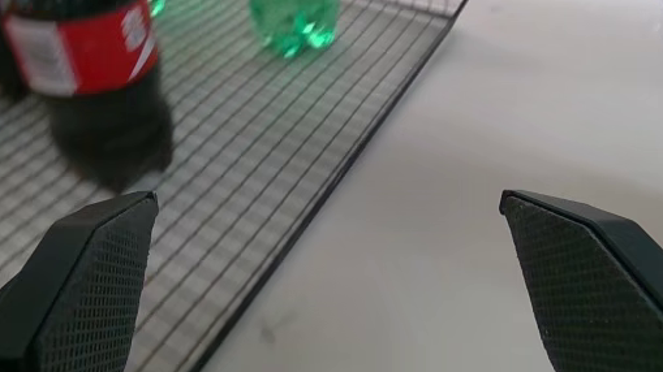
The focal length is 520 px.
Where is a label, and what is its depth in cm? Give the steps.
Location: (93, 55)
Endpoints: (17, 59), (154, 40)
Size in pixels = √((154 − 17)² + (59 − 40)²) = 138 px
True size ≈ 5.6 cm
Distance = focal length × true size ÷ size in pixels = 520 × 5.6 ÷ 138 = 21.1 cm
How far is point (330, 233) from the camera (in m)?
0.242
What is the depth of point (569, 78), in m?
0.330
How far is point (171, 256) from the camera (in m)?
0.234
